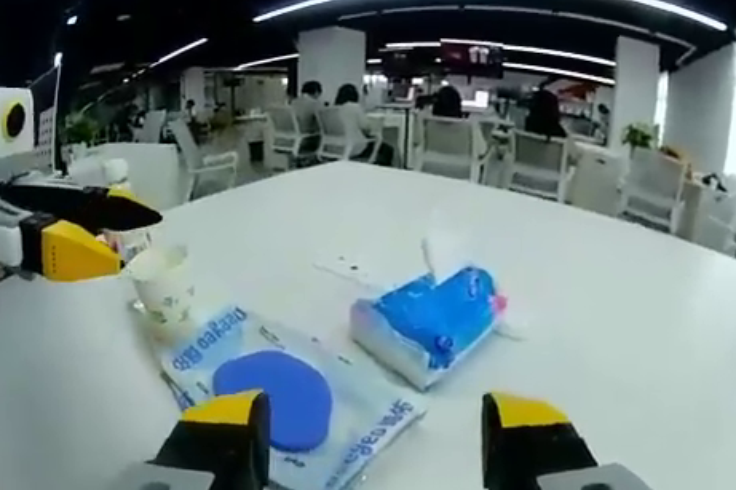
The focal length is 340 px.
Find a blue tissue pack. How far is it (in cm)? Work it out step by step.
Pixel: (422, 327)
Edge pixels: (412, 281), (447, 372)
Size in the image = √((447 - 412)² + (372 - 281)²) = 97 px
Actual size ≈ 8.5 cm
Distance from the camera = focal length · actual size / size in the image = 340 · 8.5 / 97 = 29.8 cm
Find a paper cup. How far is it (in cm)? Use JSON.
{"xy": [176, 308], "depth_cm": 29.9}
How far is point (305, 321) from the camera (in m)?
0.356
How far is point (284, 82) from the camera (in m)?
5.024
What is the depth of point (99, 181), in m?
1.468
